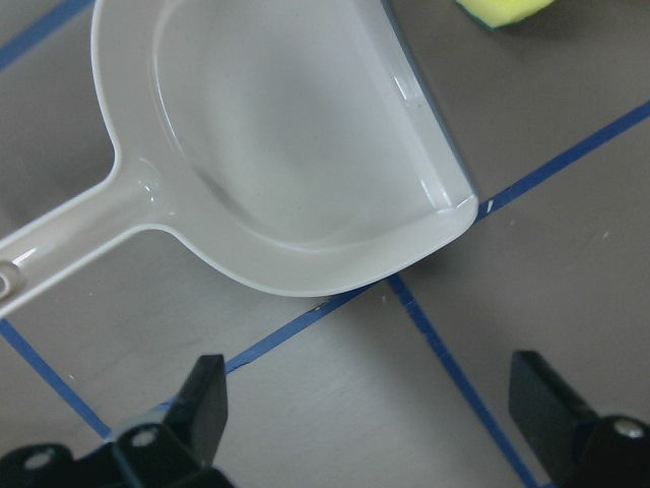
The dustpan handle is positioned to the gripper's left.
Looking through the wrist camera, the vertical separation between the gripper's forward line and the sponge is 5.7 inches up.
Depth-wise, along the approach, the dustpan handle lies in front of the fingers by 3.0 inches.
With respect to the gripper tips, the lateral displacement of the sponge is 3.0 inches to the right.
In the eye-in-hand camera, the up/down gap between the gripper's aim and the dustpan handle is 0.8 inches up.
